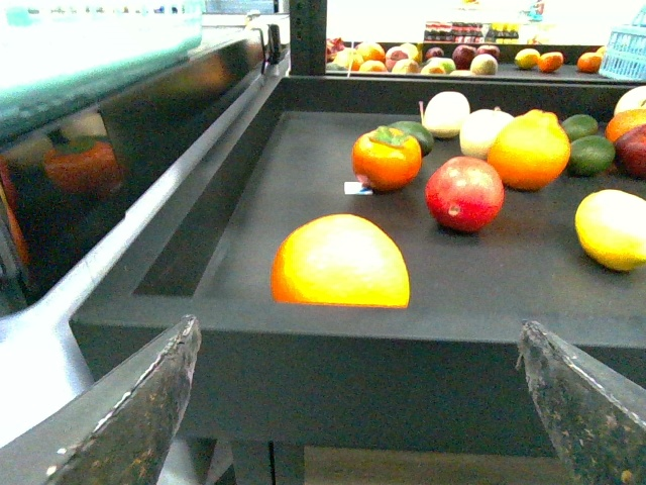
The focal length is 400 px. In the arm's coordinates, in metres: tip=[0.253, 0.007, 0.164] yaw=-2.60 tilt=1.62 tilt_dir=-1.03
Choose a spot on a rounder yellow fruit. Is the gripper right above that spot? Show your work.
Rounder yellow fruit: pixel (337, 260)
Spot straight below the gripper: below the image
Offset right in the image ≈ 0.002 m
Offset up in the image ≈ 0.134 m
Image right, in the arm's axes = (cos(yaw), sin(yaw)) = (cos(-2.60), sin(-2.60)) = (-0.857, -0.516)
Image up, in the arm's axes = (-sin(yaw), cos(yaw)) = (0.516, -0.857)
Move = offset right × image right + offset up × image up = 0.002 × (-0.857, -0.516) + 0.134 × (0.516, -0.857) = (0.067, -0.116) m
Target = tip + move = (0.253, 0.007) + (0.067, -0.116) = (0.320, -0.109) m
Length of the move = √(0.067² + (-0.116)²) = 0.134 m
Lined up (within 0.02 m)? 0.134 ≥ 0.02, so no
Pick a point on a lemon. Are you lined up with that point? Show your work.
Lemon: pixel (609, 219)
Spot straight below the gripper: below the image
Offset right in the image ≈ 0.253 m
Offset up in the image ≈ 0.252 m
Image right, in the arm's axes = (cos(yaw), sin(yaw)) = (cos(-2.60), sin(-2.60)) = (-0.857, -0.516)
Image up, in the arm's axes = (-sin(yaw), cos(yaw)) = (0.516, -0.857)
Move = offset right × image right + offset up × image up = 0.253 × (-0.857, -0.516) + 0.252 × (0.516, -0.857) = (-0.087, -0.347) m
Target = tip + move = (0.253, 0.007) + (-0.087, -0.347) = (0.166, -0.340) m
Length of the move = √((-0.087)² + (-0.347)²) = 0.358 m
Lined up (within 0.02 m)? 0.358 ≥ 0.02, so no
